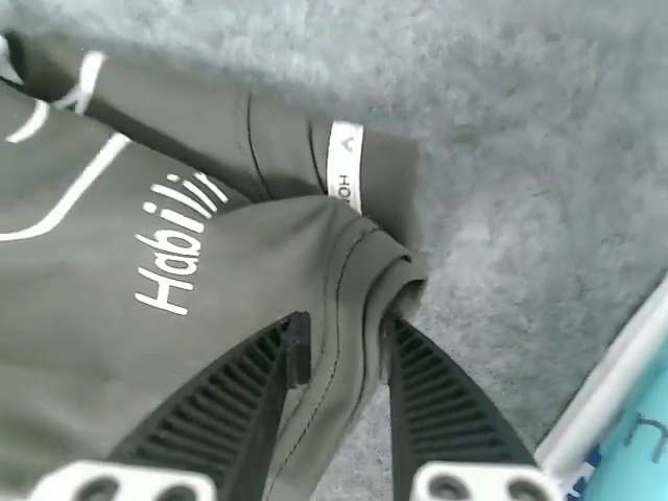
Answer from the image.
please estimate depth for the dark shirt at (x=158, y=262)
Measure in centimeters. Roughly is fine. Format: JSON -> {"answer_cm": 15}
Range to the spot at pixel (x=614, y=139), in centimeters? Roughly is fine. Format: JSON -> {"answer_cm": 17}
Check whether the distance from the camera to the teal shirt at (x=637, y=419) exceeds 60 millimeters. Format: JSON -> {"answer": true}
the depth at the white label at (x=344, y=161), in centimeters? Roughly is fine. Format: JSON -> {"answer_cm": 15}
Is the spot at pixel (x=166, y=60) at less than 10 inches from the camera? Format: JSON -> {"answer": true}
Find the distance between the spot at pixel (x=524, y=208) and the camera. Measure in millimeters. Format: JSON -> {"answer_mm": 173}
